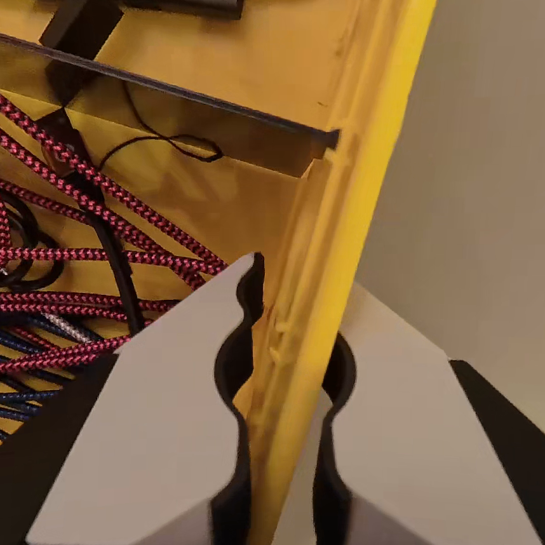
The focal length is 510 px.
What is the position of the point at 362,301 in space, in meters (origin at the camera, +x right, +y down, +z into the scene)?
(0.019, 0.007, 0.110)

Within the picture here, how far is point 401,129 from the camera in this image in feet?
0.614

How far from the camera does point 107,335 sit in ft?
0.628

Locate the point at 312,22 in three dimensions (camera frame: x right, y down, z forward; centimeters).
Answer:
(1.3, -8.3, 17.8)

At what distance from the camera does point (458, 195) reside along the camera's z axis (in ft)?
0.614

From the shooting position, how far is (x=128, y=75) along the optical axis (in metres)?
0.130

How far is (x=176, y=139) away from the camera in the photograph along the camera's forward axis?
178mm

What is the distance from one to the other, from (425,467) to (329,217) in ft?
0.176

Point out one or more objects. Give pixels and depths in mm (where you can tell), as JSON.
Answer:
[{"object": "yellow bin", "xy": [340, 70]}, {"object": "dark divider", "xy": [188, 96], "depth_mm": 129}]

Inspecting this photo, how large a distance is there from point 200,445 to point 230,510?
0.011 meters

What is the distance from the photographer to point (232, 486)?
6.9cm

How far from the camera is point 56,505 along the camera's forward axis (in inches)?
2.62

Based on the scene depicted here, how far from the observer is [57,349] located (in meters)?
0.177
